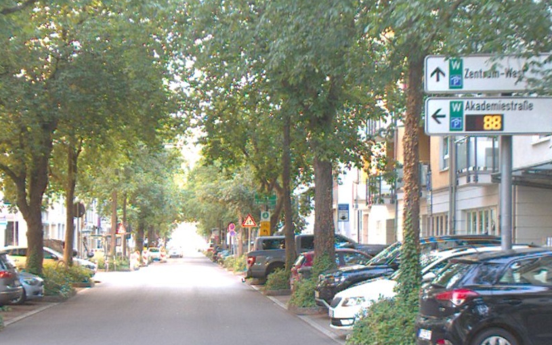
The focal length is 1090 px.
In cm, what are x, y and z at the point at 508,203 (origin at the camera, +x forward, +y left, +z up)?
(3264, -680, -88)

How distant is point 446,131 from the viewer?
51.1 ft

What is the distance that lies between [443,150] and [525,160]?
1044 cm

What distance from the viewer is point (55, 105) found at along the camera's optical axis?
29.4 metres

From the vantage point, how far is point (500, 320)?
43.0ft

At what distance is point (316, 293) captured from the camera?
2505 centimetres

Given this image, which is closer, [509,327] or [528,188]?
[509,327]

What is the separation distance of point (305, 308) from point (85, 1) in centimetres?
991

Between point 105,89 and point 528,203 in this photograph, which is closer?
point 105,89

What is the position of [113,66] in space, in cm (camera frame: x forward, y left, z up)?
(2982, 443, 276)

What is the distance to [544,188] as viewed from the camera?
31631 millimetres

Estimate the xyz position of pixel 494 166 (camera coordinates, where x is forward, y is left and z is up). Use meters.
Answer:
(33.35, -6.50, 0.16)

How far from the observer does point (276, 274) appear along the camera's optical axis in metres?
37.9

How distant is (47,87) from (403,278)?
1582 centimetres

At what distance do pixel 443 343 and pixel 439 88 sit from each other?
387 cm

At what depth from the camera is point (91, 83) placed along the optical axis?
2955 cm

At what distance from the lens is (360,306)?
19163mm

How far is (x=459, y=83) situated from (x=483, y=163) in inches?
712

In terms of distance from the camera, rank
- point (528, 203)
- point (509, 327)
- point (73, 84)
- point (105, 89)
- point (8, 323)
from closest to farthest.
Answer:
point (509, 327) < point (8, 323) < point (105, 89) < point (528, 203) < point (73, 84)

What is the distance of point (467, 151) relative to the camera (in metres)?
33.3

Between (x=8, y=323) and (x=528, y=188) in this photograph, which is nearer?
(x=8, y=323)

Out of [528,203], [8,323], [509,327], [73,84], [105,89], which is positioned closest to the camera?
[509,327]

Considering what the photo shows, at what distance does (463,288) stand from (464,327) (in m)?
0.46
